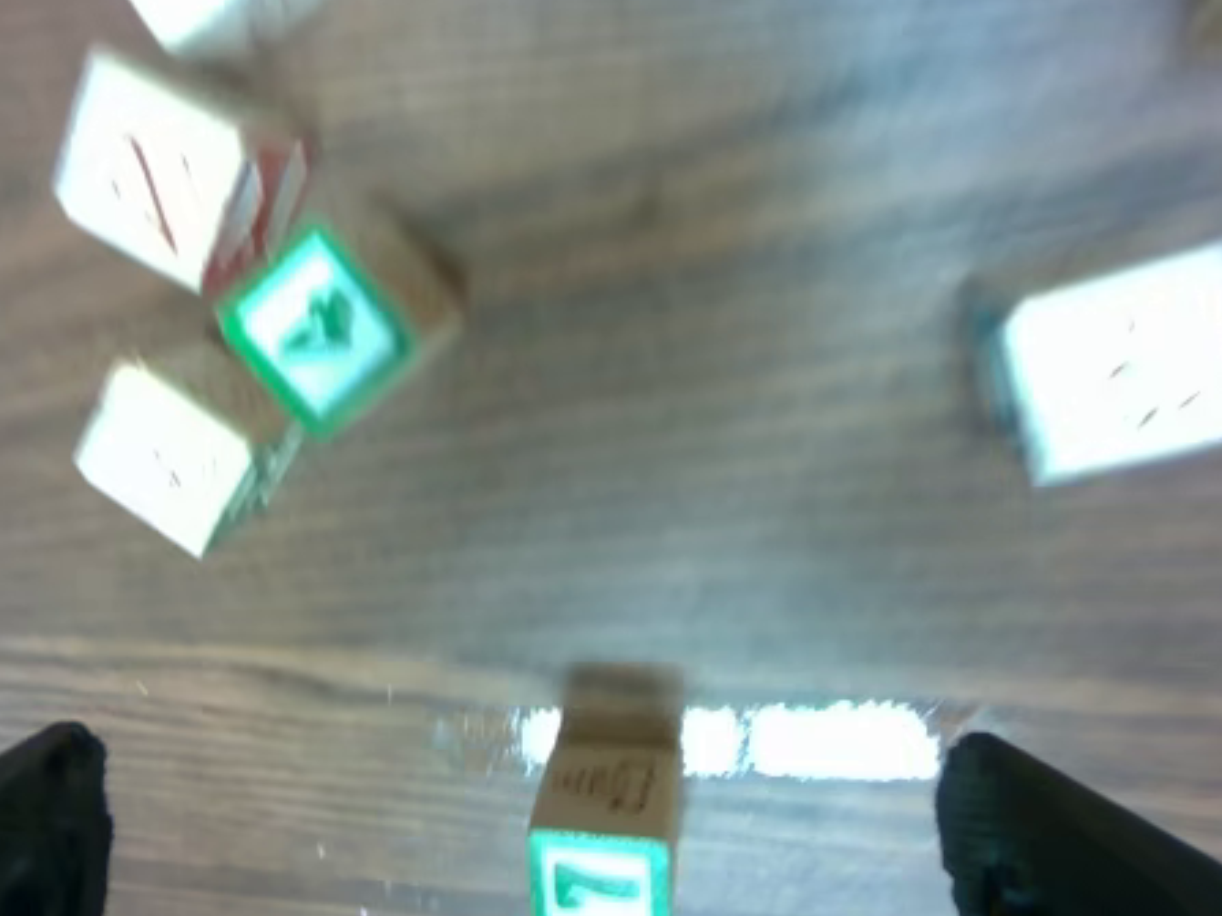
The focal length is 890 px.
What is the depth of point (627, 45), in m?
0.162
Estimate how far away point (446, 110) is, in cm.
17.3
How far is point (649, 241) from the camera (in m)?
0.173
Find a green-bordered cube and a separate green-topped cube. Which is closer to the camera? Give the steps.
Green-bordered cube: at (602, 827), depth: about 18.4 cm
Separate green-topped cube: at (337, 318), depth: about 15.9 cm
Compare the depths: 15.9 < 18.4
Closer to the camera: separate green-topped cube
